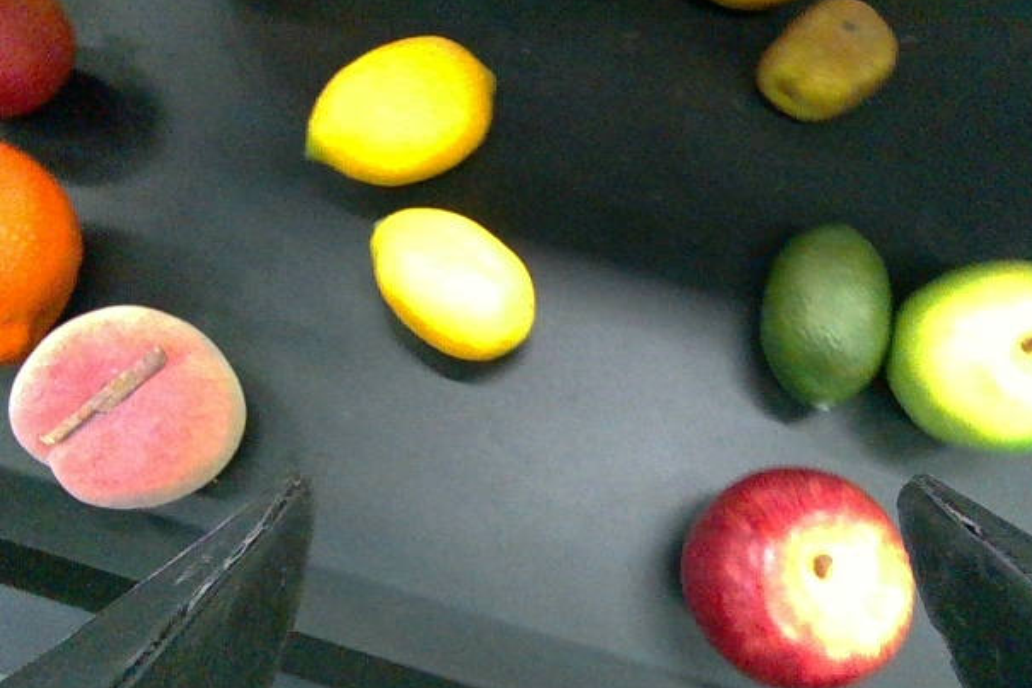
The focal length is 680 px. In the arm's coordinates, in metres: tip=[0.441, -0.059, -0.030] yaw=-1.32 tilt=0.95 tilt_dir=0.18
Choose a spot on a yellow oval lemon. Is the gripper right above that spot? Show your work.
Yellow oval lemon: at (403, 106)
Going straight down, the gripper lands at: (511, 594)
Gap right in the picture ≈ -0.060 m
Gap up in the picture ≈ 0.202 m
Picture right, in the arm's axes = (cos(yaw), sin(yaw)) = (cos(-1.32), sin(-1.32)) = (0.248, -0.969)
Picture up, in the arm's axes = (-sin(yaw), cos(yaw)) = (0.969, 0.248)
Move = gap right * picture right + gap up * picture up = -0.060 * (0.248, -0.969) + 0.202 * (0.969, 0.248) = (0.181, 0.108) m
Goal = tip + move = (0.441, -0.059) + (0.181, 0.108) = (0.622, 0.049) m
Distance to move = sqrt(0.181^2 + 0.108^2) = 0.211 m
Lined up (within 0.02 m)? 0.211 >= 0.02, so no
